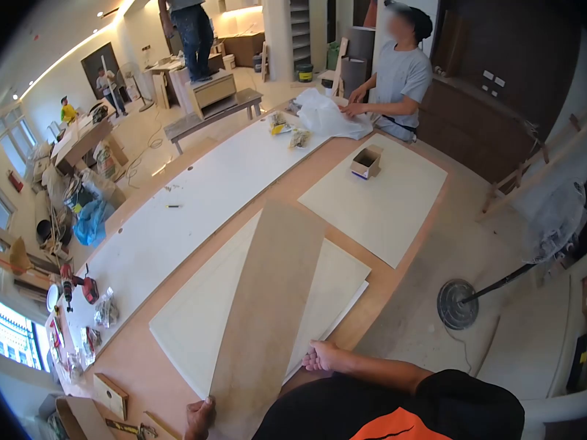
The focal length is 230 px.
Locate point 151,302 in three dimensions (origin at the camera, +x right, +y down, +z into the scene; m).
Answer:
(-0.549, 0.308, 0.698)

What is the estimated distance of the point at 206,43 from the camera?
1656 millimetres

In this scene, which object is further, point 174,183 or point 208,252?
point 174,183

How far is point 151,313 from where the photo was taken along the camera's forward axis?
66.8 centimetres

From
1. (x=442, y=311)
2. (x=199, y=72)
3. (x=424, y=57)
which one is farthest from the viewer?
(x=199, y=72)

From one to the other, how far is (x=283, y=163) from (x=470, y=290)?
69.39 inches

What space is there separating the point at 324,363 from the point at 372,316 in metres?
0.255

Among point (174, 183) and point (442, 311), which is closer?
point (174, 183)

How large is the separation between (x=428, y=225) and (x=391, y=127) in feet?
2.169

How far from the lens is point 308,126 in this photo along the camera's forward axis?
112.6 cm

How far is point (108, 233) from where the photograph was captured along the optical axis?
971 mm

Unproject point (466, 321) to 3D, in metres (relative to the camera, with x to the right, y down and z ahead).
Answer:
(1.372, 0.801, 1.259)

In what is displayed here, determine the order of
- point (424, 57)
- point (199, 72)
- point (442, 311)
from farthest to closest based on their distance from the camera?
point (199, 72)
point (442, 311)
point (424, 57)

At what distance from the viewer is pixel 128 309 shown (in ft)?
2.230

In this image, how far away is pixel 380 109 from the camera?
105.8 centimetres

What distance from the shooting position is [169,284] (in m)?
0.742

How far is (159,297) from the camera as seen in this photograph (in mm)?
711

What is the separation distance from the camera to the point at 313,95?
111.0 centimetres

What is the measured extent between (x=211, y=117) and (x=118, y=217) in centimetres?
159.2

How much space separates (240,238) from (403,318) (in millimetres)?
1325

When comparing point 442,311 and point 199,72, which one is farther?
point 199,72

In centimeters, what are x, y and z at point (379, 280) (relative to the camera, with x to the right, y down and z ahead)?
(30.1, 21.2, 73.2)

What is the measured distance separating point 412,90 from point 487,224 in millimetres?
1783
